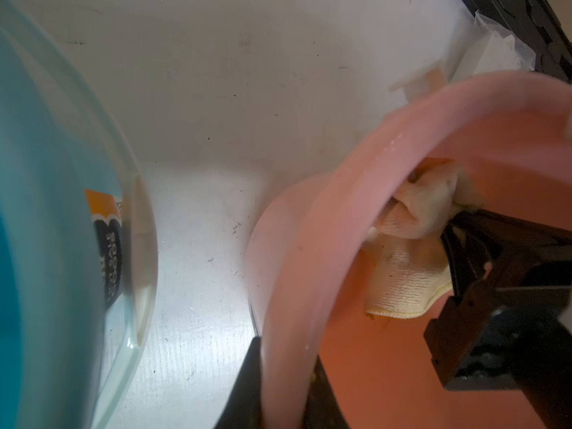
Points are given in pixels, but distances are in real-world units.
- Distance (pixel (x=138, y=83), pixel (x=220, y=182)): 10.9 cm
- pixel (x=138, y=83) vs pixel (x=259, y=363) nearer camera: Pixel (x=259, y=363)
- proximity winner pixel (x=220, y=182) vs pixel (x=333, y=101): Pixel (x=220, y=182)
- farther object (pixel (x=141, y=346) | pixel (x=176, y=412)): Pixel (x=176, y=412)
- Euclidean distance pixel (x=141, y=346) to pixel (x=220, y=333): 13.2 cm
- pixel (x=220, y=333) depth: 24.6 cm
